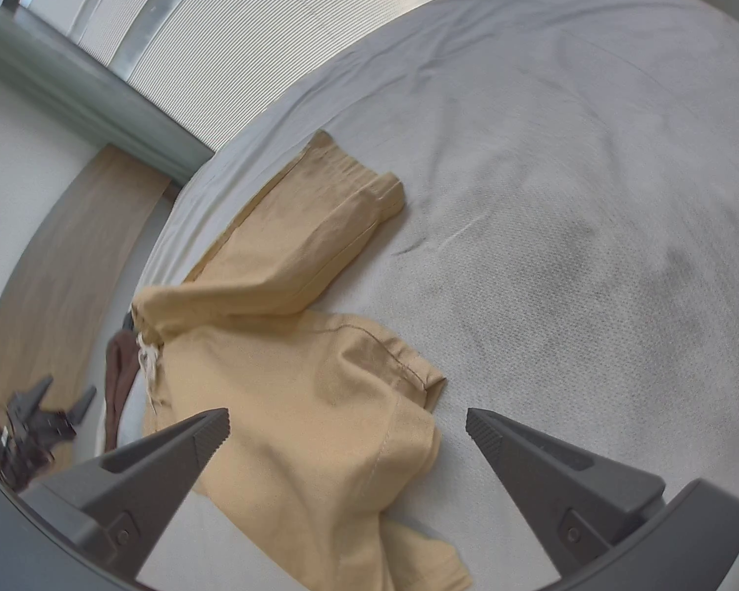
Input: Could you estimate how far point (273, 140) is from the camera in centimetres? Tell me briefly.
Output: Close to 47.0 cm.
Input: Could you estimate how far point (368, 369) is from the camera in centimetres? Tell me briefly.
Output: Close to 14.9 cm.
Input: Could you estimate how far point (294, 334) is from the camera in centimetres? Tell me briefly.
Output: Close to 19.8 cm.
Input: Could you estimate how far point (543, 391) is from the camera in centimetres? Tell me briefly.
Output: Close to 10.5 cm.
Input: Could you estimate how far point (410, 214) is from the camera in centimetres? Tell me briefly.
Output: Close to 18.7 cm.
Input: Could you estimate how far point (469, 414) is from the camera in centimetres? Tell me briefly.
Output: Close to 9.6 cm.
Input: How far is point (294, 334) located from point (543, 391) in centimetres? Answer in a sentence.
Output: It comes to 17.1 cm.
